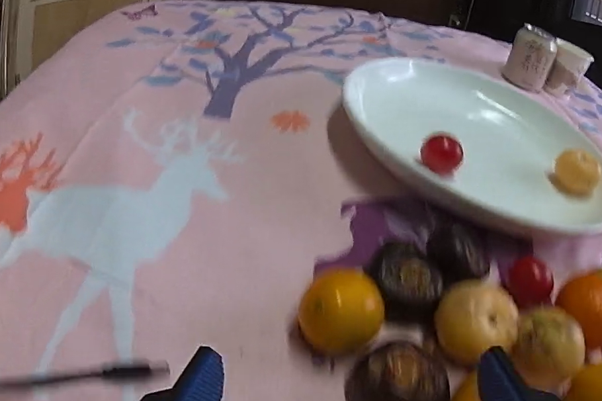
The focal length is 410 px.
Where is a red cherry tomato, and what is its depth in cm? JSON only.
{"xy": [441, 152], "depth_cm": 27.0}
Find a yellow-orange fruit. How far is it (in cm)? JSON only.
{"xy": [577, 171], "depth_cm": 29.9}
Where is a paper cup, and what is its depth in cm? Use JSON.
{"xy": [570, 67], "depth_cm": 50.2}
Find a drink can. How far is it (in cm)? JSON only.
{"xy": [533, 55], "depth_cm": 48.7}
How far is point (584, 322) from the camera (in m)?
0.186
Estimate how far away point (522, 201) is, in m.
0.292
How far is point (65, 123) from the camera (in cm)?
25.3
